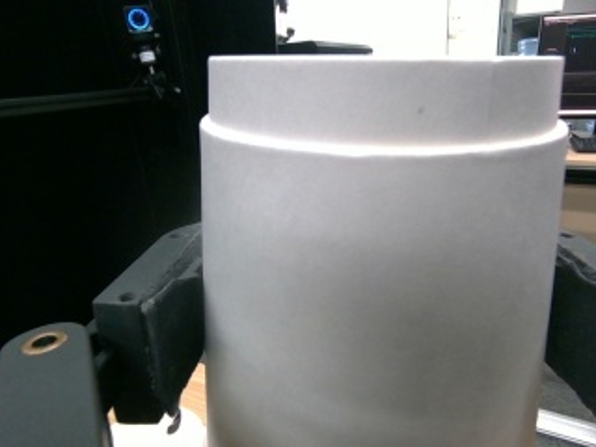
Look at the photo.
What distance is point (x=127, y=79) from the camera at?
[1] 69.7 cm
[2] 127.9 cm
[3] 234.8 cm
2
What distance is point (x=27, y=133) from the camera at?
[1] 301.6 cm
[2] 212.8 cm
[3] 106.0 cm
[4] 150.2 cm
3
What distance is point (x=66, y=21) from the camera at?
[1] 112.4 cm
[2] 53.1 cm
1
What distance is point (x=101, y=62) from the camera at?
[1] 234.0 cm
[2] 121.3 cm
2
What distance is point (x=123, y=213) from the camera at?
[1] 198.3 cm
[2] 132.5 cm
2
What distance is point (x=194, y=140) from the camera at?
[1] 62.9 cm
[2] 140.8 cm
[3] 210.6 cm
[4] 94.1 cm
2
